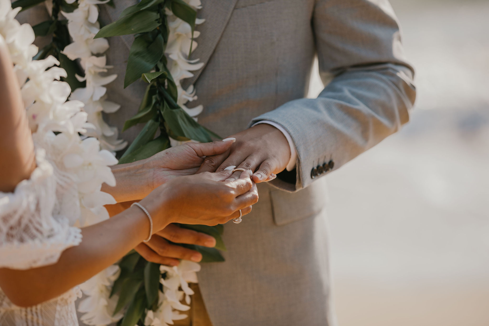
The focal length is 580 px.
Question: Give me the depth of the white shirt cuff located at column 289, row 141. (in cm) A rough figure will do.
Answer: Roughly 95 centimeters from the viewpoint.

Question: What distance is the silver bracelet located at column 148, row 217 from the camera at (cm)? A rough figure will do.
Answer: 72 centimeters from the camera.

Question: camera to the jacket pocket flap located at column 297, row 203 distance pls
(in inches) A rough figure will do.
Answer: 42 inches, roughly.

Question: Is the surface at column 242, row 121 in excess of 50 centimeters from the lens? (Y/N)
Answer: Y

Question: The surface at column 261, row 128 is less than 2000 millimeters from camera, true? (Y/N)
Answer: Y

